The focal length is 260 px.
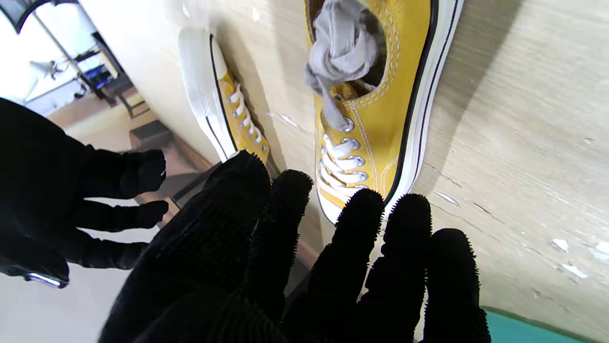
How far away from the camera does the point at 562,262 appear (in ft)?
0.551

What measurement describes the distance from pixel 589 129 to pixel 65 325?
2.579 ft

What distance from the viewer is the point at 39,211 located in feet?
0.612

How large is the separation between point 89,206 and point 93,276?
497mm

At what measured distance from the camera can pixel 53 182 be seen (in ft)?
0.619

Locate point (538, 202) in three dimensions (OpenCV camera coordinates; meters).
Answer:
(0.145, 0.012, 0.155)

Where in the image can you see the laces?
(342,165)

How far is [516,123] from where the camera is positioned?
0.449 feet

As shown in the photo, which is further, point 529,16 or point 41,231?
point 41,231

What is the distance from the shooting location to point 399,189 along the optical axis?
17.8cm

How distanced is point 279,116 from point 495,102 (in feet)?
0.733

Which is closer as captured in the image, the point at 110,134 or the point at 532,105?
the point at 532,105

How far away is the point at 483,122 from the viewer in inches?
5.88

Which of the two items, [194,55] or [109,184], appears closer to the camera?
[109,184]

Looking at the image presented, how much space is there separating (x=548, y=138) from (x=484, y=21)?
0.220ft

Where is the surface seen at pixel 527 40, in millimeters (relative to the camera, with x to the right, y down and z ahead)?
(101, -62, 113)

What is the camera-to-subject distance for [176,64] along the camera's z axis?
1.514 feet

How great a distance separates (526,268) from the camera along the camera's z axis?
19.3 cm
